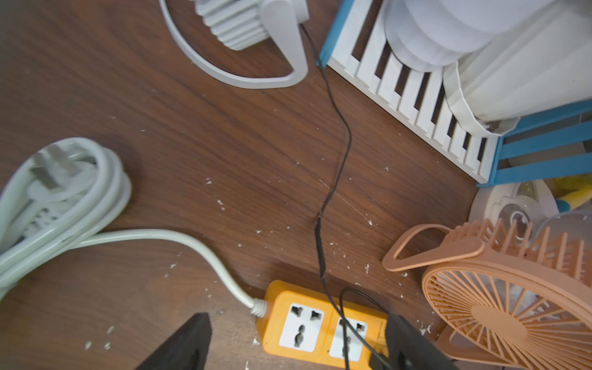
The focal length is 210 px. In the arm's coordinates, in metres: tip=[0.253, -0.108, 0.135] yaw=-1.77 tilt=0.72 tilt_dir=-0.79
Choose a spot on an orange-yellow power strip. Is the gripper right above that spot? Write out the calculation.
Orange-yellow power strip: pixel (301, 330)
Going straight down, the gripper lands at: (244, 268)
Error right in the image ≈ 0.042 m
Error up in the image ≈ -0.048 m
Image right, in the arm's axes = (cos(yaw), sin(yaw)) = (cos(-1.77), sin(-1.77)) = (-0.198, -0.980)
Image up, in the arm's axes = (-sin(yaw), cos(yaw)) = (0.980, -0.198)
Move = error right · image right + error up · image up = 0.042 · (-0.198, -0.980) + (-0.048) · (0.980, -0.198) = (-0.055, -0.032) m
New position = tip + move = (0.253, -0.108) + (-0.055, -0.032) = (0.198, -0.140) m
Distance to move = √((-0.055)² + (-0.032)²) = 0.064 m
Lined up (within 0.02 m)? 0.064 ≥ 0.02, so no
